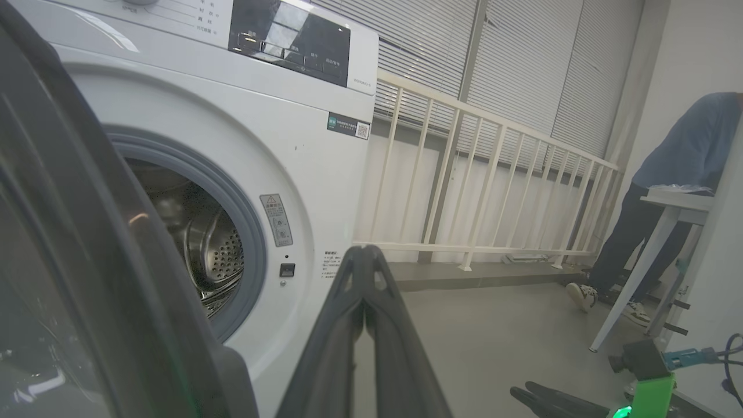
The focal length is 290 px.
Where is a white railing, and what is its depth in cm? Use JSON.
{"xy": [569, 213], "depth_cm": 175.9}
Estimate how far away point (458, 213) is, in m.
1.445
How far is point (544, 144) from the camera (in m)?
1.533
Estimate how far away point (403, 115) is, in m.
1.201
